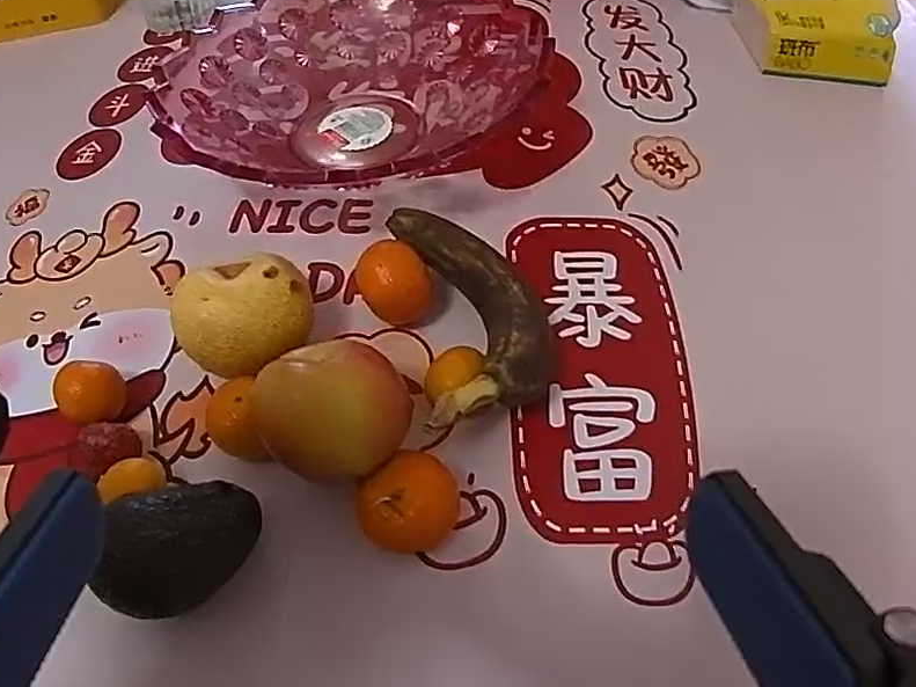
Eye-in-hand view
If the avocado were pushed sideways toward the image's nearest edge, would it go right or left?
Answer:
left
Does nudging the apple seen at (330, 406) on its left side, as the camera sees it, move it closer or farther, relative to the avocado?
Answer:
farther
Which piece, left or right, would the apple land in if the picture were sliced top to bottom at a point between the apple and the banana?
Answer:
left
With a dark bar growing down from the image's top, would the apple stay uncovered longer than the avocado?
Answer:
no
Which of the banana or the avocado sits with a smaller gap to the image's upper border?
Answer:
the banana
